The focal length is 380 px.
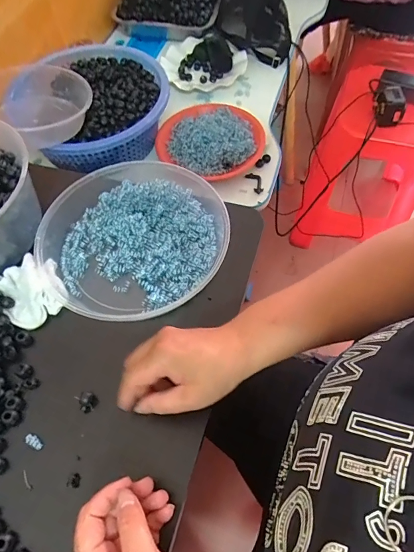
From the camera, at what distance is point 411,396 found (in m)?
0.221

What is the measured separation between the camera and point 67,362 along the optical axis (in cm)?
51.0

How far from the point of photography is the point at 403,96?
3.033 feet

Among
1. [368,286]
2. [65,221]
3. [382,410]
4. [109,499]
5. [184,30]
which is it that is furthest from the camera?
[184,30]

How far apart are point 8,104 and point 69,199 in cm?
26.6

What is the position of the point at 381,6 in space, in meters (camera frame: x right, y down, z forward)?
(0.521, -0.807, 1.151)

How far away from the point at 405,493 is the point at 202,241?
1.102 ft

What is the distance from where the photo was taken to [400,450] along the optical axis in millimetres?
207

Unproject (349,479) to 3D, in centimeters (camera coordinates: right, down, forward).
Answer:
(8.1, 11.5, 21.8)

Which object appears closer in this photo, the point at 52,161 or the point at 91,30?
the point at 52,161

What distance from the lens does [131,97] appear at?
0.641m

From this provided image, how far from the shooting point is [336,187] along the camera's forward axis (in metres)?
1.176

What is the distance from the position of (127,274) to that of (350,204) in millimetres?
966

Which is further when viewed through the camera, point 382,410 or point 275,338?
point 275,338

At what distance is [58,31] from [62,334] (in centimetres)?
61.3

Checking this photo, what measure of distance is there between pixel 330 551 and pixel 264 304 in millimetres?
212

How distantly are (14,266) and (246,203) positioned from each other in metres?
0.361

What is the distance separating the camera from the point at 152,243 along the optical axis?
483 mm

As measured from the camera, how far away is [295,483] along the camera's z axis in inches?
10.03

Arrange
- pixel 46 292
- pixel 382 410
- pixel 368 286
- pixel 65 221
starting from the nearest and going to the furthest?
pixel 382 410, pixel 368 286, pixel 46 292, pixel 65 221

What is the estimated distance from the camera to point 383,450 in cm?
21.4

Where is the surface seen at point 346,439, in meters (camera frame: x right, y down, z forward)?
(0.085, 0.099, 0.233)

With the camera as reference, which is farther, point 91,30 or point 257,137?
point 91,30
